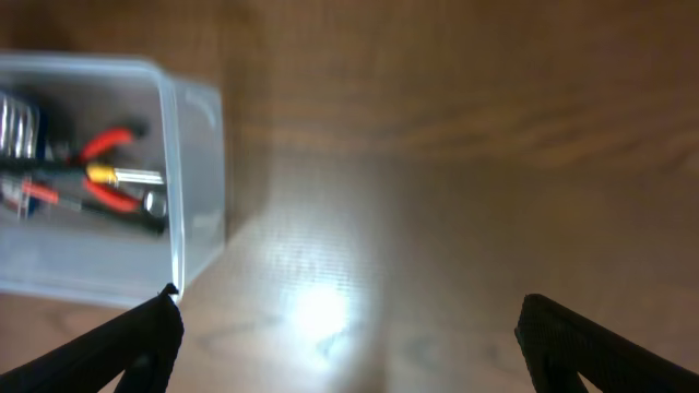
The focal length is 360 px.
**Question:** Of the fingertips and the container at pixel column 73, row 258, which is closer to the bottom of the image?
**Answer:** The fingertips are closer to the bottom edge than the container at pixel column 73, row 258.

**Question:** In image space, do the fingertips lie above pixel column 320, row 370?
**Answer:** Yes.

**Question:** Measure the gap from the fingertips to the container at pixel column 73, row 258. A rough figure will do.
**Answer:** That's about 44 cm.

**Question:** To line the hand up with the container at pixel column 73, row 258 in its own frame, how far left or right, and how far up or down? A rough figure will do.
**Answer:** It's 31 cm to the left and 16 cm down.

